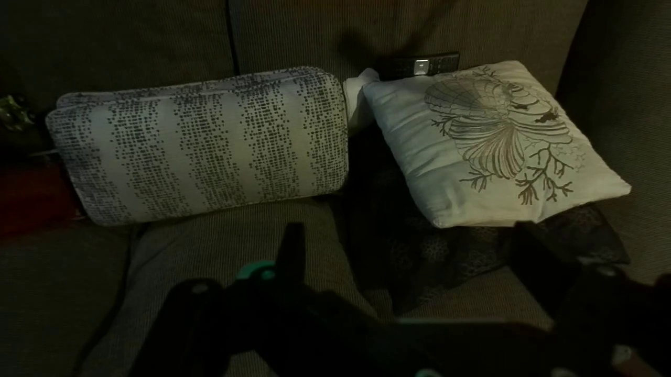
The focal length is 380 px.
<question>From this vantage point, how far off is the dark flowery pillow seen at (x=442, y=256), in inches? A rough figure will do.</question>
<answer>30</answer>
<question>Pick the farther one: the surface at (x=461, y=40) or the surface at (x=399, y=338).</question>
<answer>surface at (x=461, y=40)</answer>
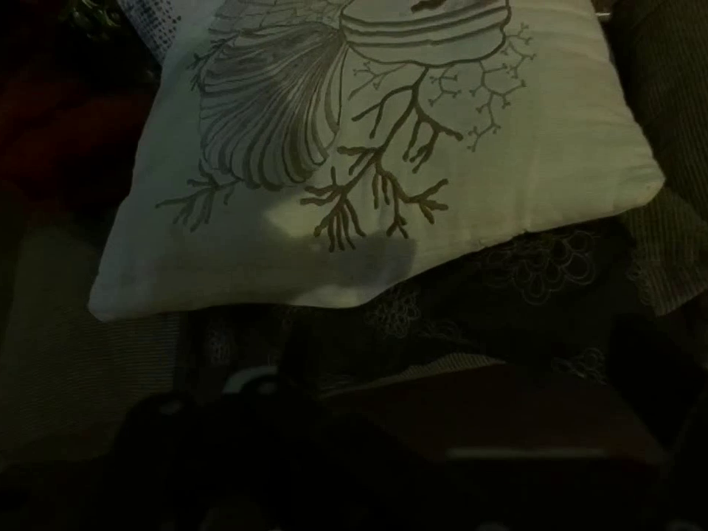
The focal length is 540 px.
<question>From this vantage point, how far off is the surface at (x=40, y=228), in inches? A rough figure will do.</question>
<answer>37</answer>
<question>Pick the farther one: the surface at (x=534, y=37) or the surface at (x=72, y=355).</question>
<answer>surface at (x=72, y=355)</answer>
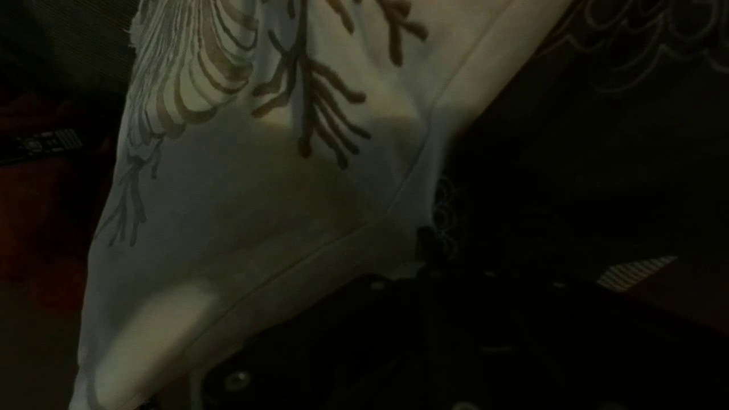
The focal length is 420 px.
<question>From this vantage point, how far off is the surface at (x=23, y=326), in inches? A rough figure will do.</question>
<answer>29</answer>
